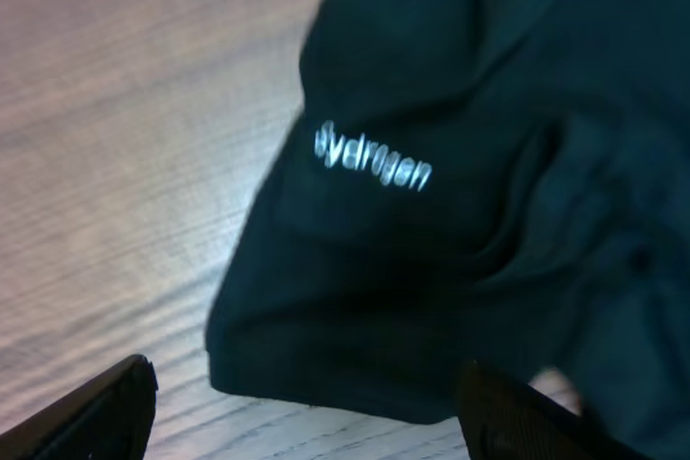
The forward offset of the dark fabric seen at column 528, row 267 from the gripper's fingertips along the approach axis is 5.0 centimeters.
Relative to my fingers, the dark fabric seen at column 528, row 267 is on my right.
